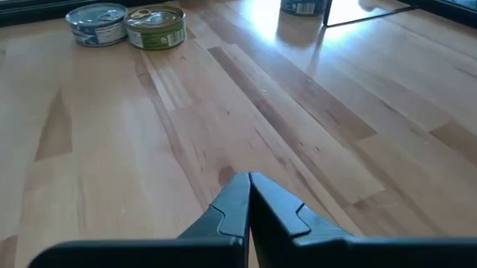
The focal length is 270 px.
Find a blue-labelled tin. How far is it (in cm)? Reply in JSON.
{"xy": [95, 19], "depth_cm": 38.6}
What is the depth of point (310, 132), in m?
0.259
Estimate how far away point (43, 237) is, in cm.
18.6
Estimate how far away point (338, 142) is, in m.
0.250
